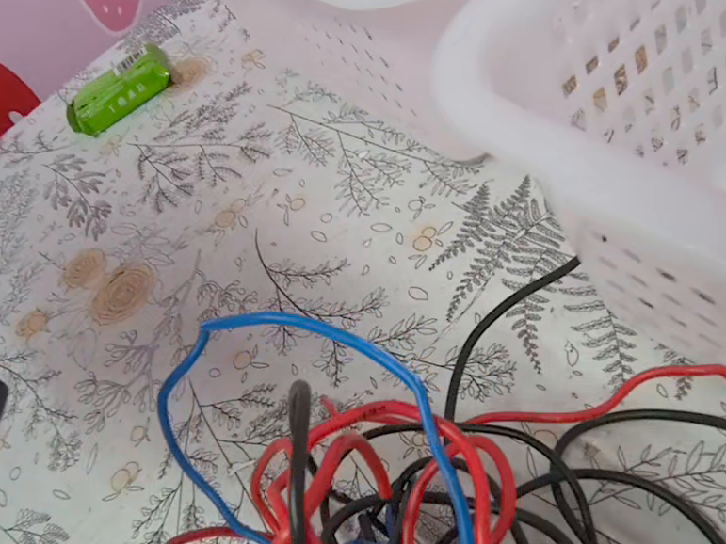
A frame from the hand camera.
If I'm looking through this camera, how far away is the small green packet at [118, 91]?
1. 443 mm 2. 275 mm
1.
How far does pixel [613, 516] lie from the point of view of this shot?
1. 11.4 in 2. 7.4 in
2.
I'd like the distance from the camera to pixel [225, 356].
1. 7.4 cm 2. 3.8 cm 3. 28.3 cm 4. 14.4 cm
3.
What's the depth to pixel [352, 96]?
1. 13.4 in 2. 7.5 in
1.
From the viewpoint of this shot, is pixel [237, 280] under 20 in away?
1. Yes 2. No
1.
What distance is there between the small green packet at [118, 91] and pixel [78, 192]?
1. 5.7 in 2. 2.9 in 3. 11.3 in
2.
